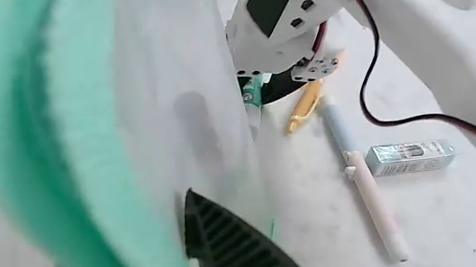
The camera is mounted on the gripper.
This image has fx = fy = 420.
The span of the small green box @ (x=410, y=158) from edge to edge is 2.0 cm.
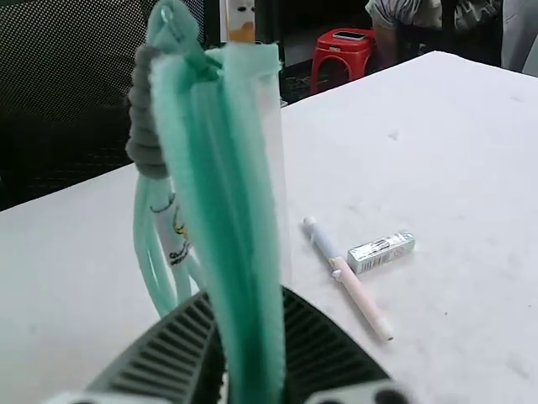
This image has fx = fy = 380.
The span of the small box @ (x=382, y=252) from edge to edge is 2.1 cm.
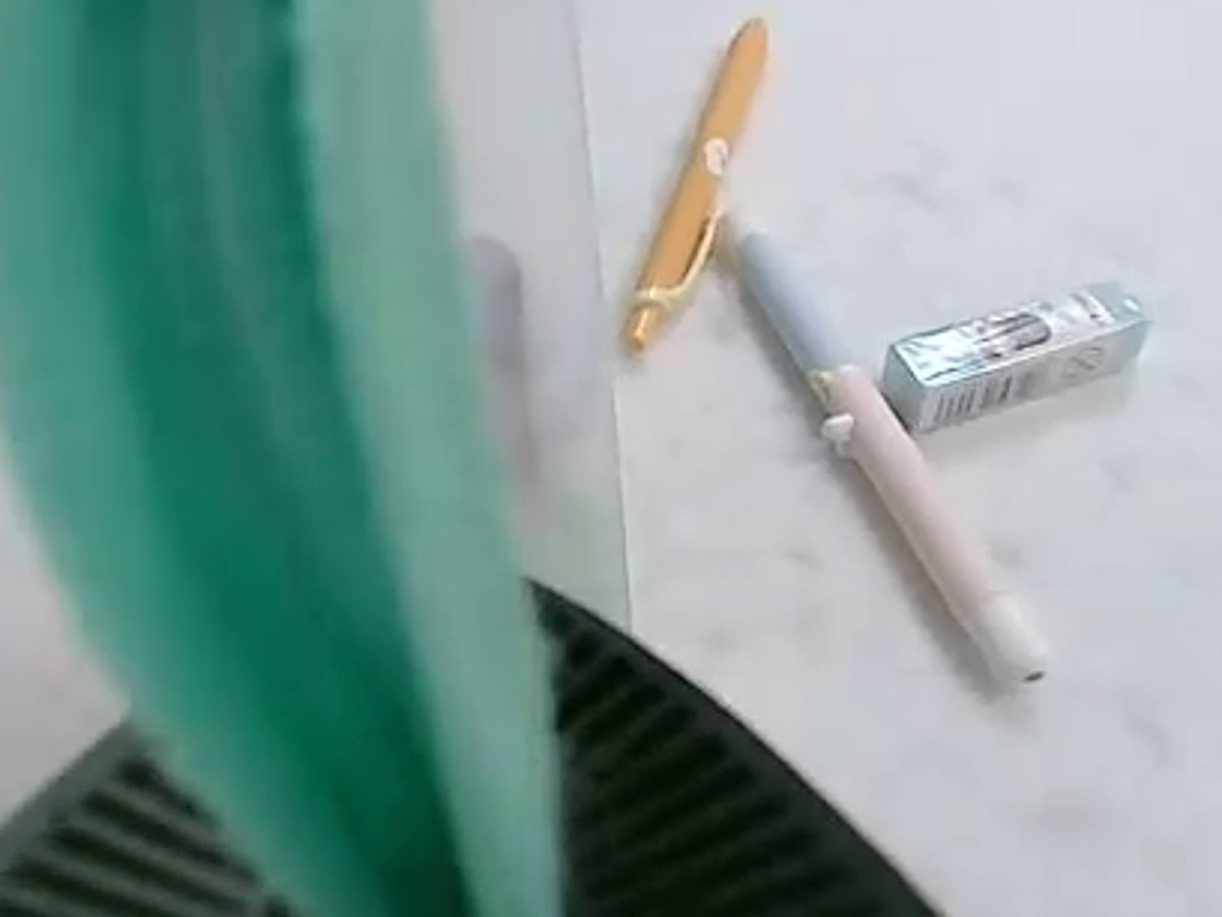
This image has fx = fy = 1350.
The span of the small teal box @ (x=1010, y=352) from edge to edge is 2.0 cm.
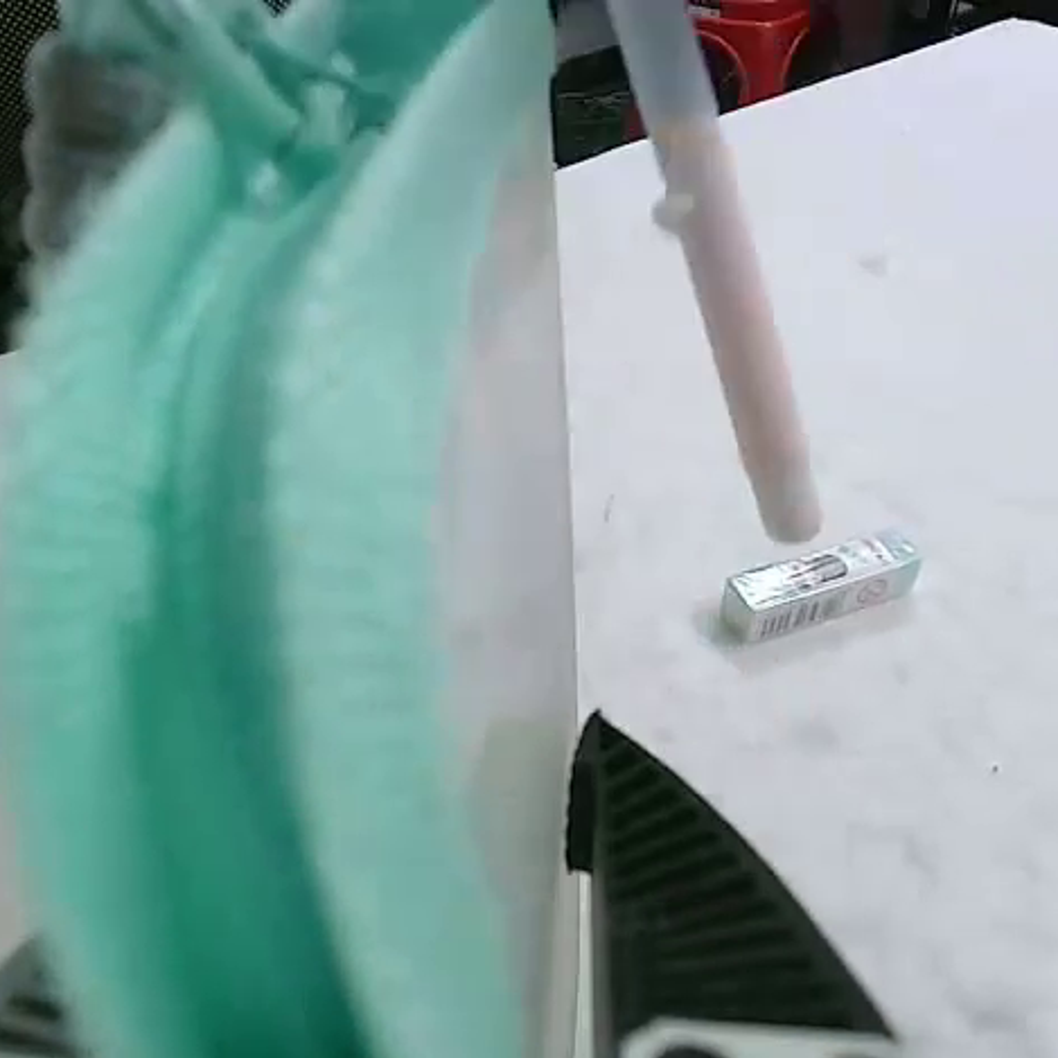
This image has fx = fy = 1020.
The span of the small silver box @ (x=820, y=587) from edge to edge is 2.1 cm.
